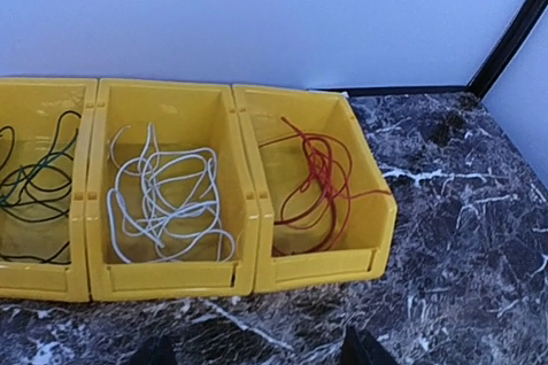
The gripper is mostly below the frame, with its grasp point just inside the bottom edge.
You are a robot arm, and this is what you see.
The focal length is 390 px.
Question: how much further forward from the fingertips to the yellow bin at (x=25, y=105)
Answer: Roughly 23.9 cm ahead of the tips.

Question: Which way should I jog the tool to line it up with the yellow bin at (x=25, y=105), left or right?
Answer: My answer: left.

